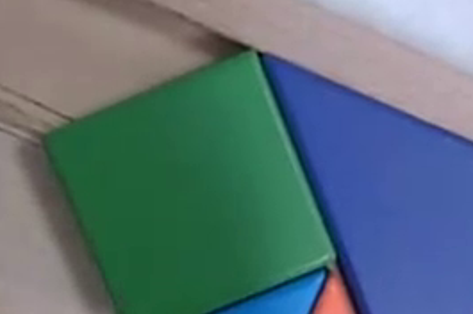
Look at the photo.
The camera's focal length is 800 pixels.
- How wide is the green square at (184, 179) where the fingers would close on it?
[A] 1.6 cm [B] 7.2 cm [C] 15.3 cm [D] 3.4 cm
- D
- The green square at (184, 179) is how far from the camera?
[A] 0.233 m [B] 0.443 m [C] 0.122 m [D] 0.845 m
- C
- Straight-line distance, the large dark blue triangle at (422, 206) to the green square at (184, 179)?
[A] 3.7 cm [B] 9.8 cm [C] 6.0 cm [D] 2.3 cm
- A
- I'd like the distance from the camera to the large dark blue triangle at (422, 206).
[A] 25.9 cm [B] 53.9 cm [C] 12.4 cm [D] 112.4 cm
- C
